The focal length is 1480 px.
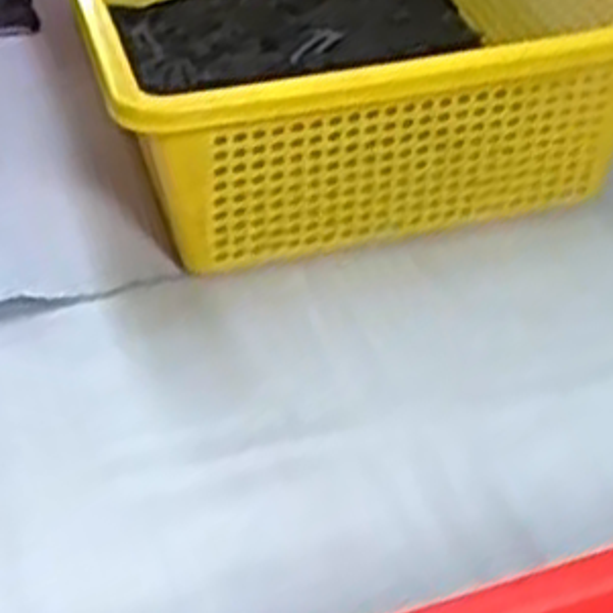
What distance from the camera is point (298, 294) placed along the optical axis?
0.613 meters

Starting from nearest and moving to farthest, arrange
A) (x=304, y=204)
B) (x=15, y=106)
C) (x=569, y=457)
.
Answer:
(x=569, y=457), (x=304, y=204), (x=15, y=106)

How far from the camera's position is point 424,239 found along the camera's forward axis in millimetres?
632

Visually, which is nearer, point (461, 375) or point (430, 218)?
point (461, 375)

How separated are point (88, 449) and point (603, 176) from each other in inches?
9.93

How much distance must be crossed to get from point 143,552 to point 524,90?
9.08 inches

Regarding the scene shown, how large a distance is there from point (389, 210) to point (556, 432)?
12.6 cm

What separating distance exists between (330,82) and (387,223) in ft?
0.305

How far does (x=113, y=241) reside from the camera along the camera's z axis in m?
0.633

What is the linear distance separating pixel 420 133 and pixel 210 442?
5.82 inches

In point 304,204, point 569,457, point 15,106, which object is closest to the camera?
point 569,457

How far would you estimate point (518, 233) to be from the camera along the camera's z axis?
0.634 metres

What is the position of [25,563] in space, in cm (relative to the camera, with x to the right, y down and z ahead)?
(-9.6, 8.7, 51.6)

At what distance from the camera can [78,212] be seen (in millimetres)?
649

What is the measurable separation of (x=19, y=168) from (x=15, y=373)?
0.143 metres

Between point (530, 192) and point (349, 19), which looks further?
point (349, 19)

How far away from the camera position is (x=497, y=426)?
0.548 metres

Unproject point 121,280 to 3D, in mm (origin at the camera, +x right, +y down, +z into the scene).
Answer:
(-78, -11, 622)

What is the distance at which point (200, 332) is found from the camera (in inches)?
23.74

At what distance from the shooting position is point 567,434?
546 millimetres

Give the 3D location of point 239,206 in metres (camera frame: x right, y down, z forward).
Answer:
(-0.027, -0.040, 0.596)

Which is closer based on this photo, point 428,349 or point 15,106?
point 428,349

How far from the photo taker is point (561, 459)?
1.768ft
